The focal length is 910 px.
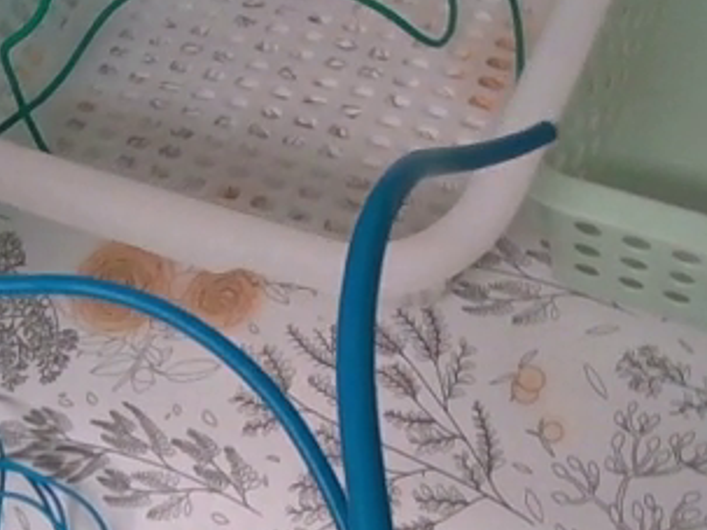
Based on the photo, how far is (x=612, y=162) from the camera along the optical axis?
1.101 ft

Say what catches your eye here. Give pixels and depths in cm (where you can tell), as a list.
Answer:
- blue cable (374, 514)
- table (626, 514): 27.9 cm

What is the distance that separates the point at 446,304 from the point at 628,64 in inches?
4.22

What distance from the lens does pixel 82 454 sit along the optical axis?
0.33 m

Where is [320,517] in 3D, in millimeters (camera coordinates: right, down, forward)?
(-11, 85, 300)

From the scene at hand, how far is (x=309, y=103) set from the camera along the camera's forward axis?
375 mm

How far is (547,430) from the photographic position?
0.975ft

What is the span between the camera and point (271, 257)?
0.23m

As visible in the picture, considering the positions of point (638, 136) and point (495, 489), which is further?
point (638, 136)

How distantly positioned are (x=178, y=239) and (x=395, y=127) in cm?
14.7

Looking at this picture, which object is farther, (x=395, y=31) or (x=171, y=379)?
(x=395, y=31)

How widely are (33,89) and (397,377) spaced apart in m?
0.20

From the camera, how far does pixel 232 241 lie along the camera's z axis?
230 mm

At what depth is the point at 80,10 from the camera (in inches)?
16.05

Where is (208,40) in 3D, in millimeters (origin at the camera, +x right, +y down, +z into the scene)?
(-60, -93, 398)

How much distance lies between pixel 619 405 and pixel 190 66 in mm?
224

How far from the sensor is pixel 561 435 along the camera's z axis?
29.6 cm

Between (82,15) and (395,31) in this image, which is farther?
(82,15)
